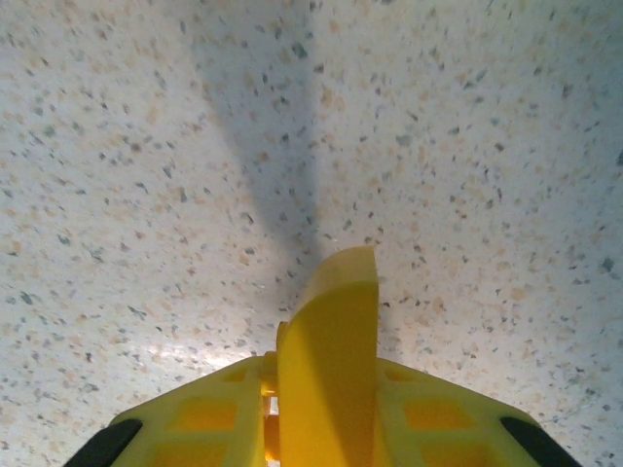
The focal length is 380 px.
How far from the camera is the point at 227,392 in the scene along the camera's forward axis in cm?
7.2

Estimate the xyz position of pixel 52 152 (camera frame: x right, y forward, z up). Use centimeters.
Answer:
(-8.4, 12.2, 2.8)

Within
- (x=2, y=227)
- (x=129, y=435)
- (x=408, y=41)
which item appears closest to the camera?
(x=129, y=435)

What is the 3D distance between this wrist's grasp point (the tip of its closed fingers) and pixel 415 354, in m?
0.044

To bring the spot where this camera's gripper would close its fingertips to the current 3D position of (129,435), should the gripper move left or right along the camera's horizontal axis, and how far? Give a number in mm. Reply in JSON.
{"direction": "left", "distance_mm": 30}

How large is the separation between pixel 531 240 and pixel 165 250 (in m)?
0.115

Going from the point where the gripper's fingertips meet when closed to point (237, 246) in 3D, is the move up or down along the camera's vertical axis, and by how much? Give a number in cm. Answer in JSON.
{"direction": "up", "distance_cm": 3.2}

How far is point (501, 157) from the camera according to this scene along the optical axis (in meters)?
0.111

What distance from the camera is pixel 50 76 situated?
118 millimetres

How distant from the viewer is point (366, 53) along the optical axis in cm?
10.9

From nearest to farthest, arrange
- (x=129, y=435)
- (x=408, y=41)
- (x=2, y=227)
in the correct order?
1. (x=129, y=435)
2. (x=408, y=41)
3. (x=2, y=227)

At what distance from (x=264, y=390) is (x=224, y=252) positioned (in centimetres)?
5.7

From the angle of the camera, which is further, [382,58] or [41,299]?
[41,299]

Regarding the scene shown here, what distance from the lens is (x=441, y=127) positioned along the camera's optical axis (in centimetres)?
11.1

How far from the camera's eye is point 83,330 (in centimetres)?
13.2

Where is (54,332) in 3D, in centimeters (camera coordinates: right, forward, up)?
(-9.1, 13.3, -3.3)

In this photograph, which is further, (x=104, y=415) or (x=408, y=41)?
(x=104, y=415)

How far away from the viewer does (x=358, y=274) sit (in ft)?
0.254

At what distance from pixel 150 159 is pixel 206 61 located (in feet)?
0.114

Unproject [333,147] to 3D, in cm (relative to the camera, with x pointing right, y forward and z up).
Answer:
(0.6, 11.5, 2.7)

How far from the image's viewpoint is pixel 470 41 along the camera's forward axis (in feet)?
0.349

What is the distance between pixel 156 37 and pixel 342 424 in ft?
0.385

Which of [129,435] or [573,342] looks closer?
[129,435]

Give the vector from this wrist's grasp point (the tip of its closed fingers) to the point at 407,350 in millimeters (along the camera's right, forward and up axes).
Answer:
(29, 30, -2)

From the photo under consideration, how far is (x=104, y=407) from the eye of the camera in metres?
0.136

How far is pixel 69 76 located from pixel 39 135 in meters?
0.022

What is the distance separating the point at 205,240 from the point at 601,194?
0.120 meters
